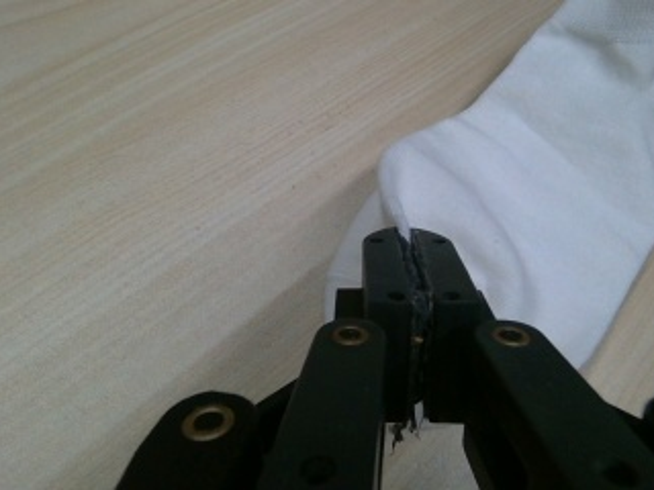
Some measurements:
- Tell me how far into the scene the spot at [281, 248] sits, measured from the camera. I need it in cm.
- 14.4 centimeters.
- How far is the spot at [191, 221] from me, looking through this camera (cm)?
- 14.5 centimeters.
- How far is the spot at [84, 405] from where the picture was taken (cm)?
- 12.0 centimeters.
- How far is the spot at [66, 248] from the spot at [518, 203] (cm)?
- 14.1 centimeters.
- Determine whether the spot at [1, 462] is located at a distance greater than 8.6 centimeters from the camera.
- Yes.
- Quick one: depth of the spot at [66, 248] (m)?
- 0.138 meters.
